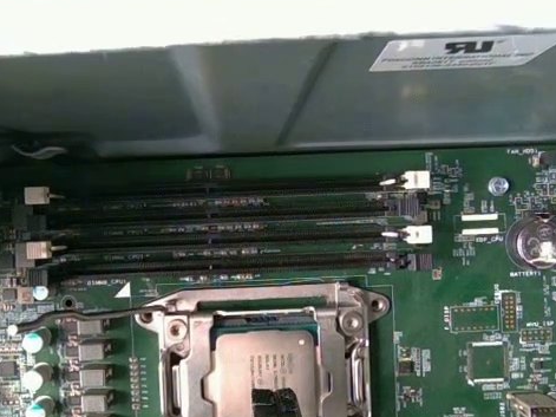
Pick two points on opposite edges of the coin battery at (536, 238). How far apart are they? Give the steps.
Actual size ≈ 2.2 cm
Endpoints: (535, 268), (538, 213)
Size in pixels = √((538 - 535)² + (268 - 213)²) = 55 px
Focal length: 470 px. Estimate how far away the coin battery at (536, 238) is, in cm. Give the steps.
Distance from the camera = focal length × actual size / size in pixels = 470 × 2.2 / 55 = 18.8 cm
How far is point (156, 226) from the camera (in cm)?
18.9
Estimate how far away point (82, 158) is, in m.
0.189
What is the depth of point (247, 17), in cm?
4.3
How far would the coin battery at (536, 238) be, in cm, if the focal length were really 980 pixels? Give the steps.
Distance from the camera = focal length × actual size / size in pixels = 980 × 2.2 / 55 = 39.2 cm
